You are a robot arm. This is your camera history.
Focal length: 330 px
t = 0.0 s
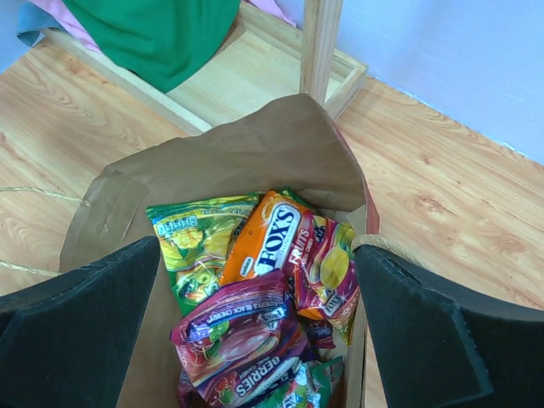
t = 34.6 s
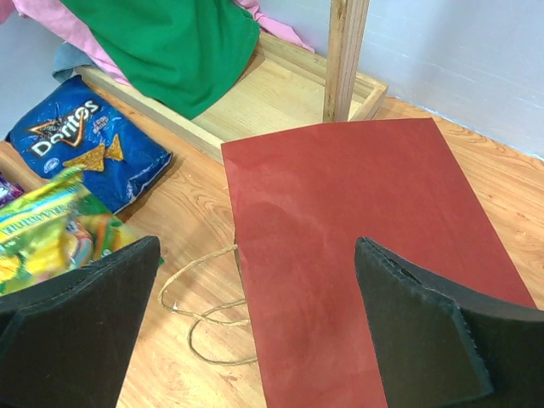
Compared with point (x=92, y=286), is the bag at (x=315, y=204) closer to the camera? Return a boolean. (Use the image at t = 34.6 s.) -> False
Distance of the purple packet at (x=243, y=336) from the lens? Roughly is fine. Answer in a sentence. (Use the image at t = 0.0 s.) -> It's about 300 millimeters away.
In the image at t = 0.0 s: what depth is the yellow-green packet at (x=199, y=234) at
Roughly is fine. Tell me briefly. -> 349 millimeters.
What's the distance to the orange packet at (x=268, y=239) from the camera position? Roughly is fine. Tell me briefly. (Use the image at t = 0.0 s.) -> Depth: 361 millimeters.
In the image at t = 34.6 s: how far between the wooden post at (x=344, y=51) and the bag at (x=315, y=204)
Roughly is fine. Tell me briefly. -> About 156 millimeters, straight-line.
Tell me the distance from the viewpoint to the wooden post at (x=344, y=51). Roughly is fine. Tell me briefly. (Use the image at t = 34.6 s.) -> About 329 millimeters.
